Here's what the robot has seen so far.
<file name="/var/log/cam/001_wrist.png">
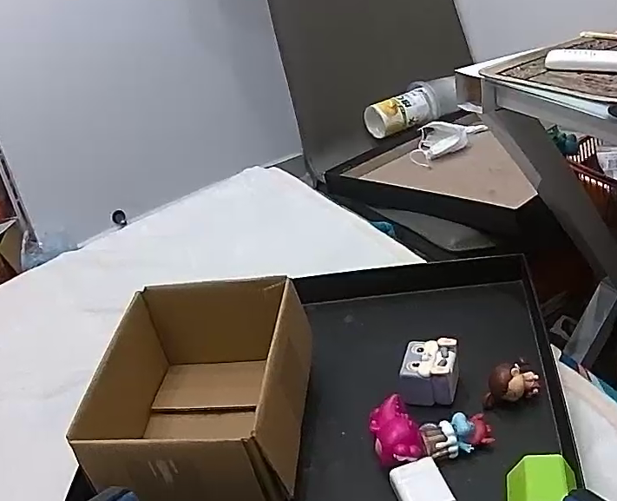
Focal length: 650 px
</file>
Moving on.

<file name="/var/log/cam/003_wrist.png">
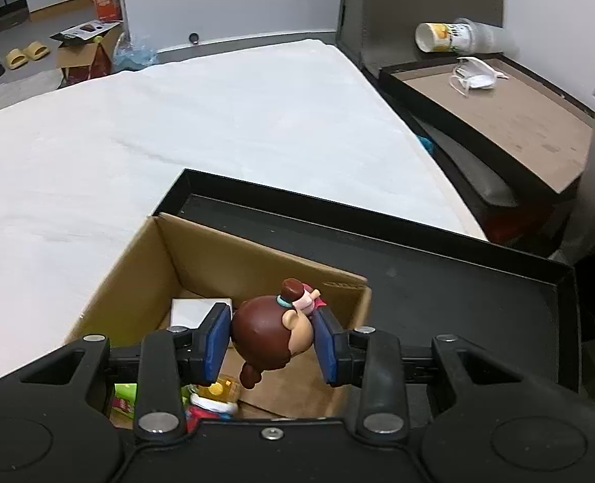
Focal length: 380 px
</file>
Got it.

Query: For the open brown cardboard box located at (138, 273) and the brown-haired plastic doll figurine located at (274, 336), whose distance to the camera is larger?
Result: The open brown cardboard box.
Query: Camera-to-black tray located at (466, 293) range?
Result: 32.5 centimetres.
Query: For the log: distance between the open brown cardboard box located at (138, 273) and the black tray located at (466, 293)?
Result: 27.6 centimetres.
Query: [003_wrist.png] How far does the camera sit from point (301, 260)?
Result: 22.5 centimetres.
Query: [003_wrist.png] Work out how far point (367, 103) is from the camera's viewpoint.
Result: 49.9 centimetres.
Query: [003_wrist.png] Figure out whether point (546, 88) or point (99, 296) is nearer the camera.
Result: Point (99, 296).
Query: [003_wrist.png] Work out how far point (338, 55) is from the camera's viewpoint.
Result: 58.0 centimetres.
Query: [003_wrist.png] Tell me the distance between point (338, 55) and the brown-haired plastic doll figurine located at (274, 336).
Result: 57.3 centimetres.
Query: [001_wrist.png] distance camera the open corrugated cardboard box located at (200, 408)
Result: 56.9 centimetres.
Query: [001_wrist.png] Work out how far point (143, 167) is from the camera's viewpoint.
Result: 189.4 centimetres.
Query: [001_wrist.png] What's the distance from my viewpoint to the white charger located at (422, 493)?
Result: 43.5 centimetres.
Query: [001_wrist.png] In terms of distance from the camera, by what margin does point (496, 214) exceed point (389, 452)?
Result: 29.4 centimetres.
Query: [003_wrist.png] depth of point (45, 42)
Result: 154.3 centimetres.
